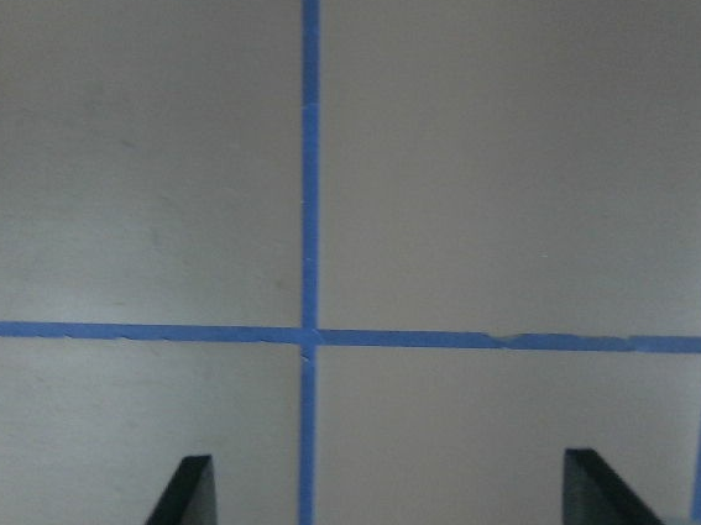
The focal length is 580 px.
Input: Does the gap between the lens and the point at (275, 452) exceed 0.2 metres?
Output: Yes
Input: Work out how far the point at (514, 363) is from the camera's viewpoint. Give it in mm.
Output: 346 millimetres
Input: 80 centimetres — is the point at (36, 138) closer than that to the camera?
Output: Yes
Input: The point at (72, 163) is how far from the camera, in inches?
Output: 13.4 inches
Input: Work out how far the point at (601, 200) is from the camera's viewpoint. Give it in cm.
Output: 33.0 centimetres
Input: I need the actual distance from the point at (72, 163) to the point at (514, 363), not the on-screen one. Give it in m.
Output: 0.290 metres
